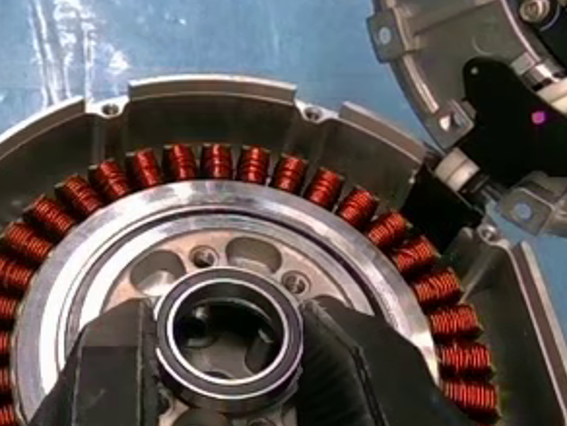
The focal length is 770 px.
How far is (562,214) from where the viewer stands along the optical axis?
0.12 metres

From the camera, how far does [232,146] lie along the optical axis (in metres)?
0.14

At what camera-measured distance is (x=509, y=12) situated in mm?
122

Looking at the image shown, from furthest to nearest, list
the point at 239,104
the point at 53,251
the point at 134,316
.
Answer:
the point at 239,104 → the point at 53,251 → the point at 134,316

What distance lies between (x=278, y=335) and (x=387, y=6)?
2.26 inches

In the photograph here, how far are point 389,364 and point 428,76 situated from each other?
2.45 inches

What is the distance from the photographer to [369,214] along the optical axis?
0.437 ft

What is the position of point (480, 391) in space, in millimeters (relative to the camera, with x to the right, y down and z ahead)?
(28, 26, 118)

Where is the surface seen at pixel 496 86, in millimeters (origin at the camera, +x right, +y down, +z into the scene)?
(31, -18, 122)

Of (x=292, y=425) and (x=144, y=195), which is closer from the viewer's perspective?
(x=292, y=425)

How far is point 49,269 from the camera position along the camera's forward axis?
11.3 cm

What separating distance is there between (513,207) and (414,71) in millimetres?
27

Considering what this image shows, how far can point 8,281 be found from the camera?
0.368ft

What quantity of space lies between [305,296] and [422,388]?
40 mm

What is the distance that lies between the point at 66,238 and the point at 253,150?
3.6cm

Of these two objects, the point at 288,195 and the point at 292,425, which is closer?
the point at 292,425

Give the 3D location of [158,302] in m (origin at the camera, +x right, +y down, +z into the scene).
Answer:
(-0.017, 0.013, 0.105)

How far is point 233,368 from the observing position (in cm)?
11.2

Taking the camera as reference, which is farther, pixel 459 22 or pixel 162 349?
pixel 459 22

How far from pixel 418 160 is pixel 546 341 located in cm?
3.5

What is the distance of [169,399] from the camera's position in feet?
0.33

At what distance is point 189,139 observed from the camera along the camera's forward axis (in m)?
0.14

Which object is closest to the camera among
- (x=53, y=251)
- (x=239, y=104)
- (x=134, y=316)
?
(x=134, y=316)
